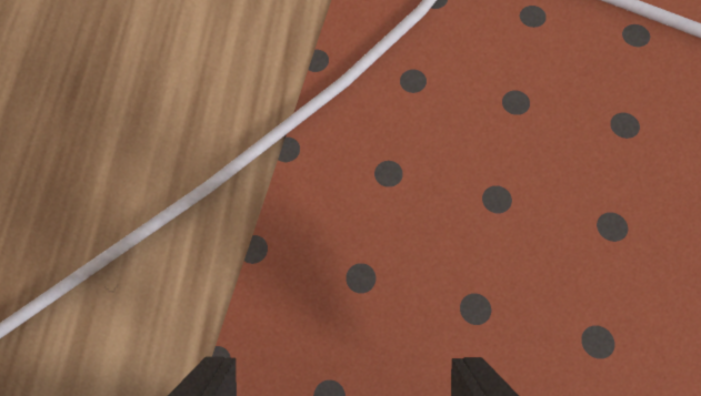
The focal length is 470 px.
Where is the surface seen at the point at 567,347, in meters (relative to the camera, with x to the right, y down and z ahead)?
(0.059, 0.041, 0.128)

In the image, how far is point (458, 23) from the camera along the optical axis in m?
0.160

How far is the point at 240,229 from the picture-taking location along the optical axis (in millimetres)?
143

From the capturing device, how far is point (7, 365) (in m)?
0.134

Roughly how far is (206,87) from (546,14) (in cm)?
11.7

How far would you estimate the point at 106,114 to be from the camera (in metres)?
0.157

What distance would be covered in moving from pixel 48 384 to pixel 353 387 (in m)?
0.087

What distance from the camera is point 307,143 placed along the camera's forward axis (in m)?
0.149

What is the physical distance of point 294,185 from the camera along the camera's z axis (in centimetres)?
14.5

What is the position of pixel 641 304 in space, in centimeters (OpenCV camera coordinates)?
(8.0, 3.0, 13.1)

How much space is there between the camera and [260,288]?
0.447 feet

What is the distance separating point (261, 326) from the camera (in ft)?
0.437

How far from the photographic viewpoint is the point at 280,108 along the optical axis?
0.155 m

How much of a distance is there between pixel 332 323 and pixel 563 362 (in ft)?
0.209

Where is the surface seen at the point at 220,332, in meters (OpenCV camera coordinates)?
(-0.038, 0.039, 0.133)
